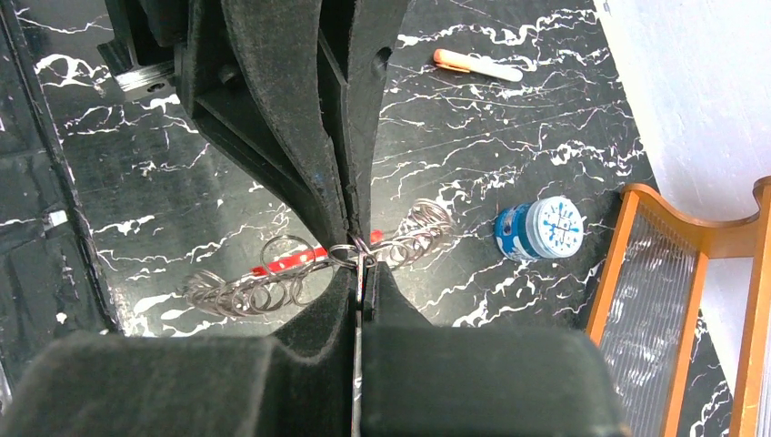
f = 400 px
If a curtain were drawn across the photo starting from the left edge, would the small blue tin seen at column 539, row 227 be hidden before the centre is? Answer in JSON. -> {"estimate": "no"}
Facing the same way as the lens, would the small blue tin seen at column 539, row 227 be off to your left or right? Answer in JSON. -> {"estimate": "right"}
